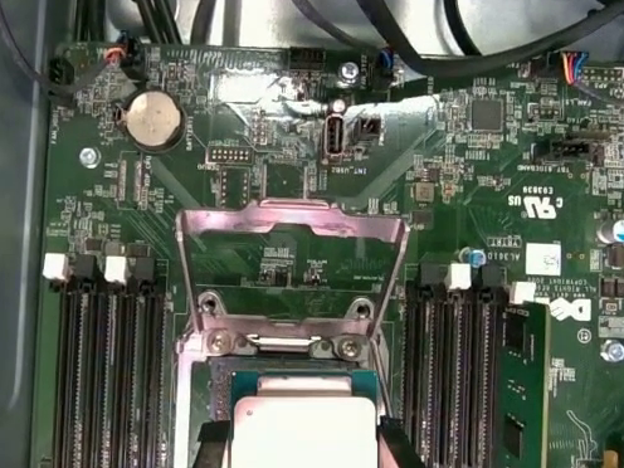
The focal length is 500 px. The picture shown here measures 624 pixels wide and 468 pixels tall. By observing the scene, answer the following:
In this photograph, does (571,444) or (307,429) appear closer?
(307,429)

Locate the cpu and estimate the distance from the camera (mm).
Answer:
(301, 457), 143 mm

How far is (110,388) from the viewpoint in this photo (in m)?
0.17

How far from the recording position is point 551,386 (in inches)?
7.42

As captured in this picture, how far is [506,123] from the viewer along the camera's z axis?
19.1cm

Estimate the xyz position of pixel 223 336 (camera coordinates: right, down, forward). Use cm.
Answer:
(-3.1, 3.6, 17.4)

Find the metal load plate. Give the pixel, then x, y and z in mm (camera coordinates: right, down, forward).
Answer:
(289, 243), at (-8, 3, 183)

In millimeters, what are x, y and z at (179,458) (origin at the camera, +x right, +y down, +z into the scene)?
(-48, 81, 175)

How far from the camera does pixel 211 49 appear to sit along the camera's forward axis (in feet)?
0.60

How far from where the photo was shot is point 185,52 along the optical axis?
18.3 cm

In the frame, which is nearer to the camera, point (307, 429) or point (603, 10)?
point (307, 429)

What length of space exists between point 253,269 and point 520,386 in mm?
97

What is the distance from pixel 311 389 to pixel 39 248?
11.0 cm

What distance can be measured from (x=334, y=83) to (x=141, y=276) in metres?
0.10

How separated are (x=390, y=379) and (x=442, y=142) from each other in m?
0.09

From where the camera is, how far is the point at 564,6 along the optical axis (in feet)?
0.68

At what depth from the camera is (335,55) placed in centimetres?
18.8

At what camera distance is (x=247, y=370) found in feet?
0.50

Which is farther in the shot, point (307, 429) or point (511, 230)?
point (511, 230)
